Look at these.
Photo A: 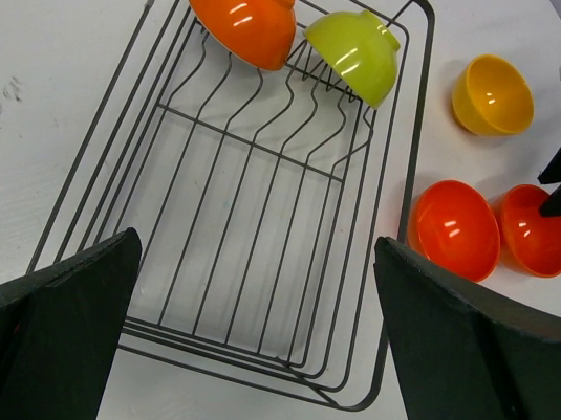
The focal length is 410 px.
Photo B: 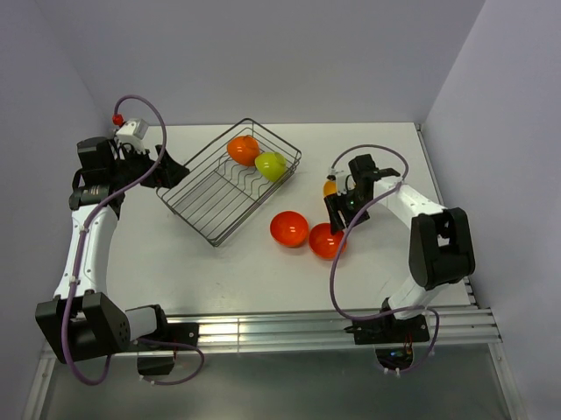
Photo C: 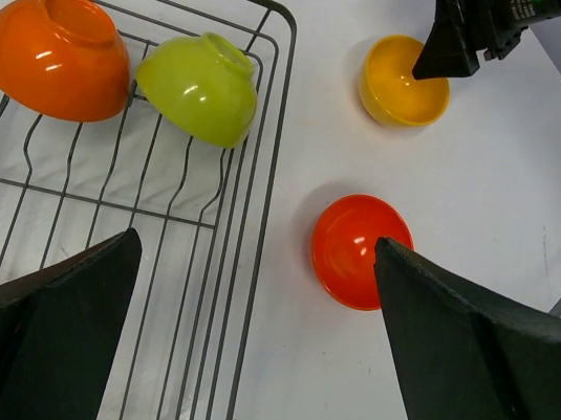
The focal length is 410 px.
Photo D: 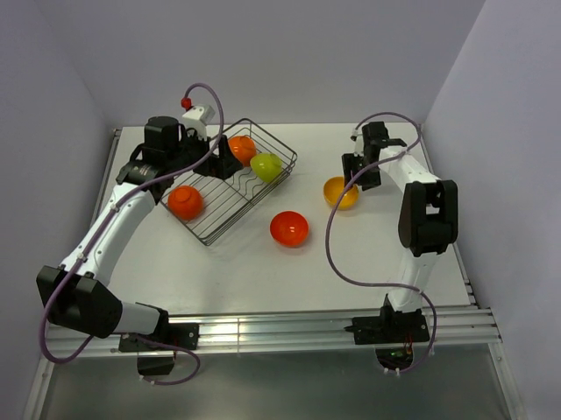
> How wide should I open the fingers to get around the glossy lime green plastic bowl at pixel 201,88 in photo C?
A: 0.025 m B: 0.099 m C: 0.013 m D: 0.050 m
B: 0.099 m
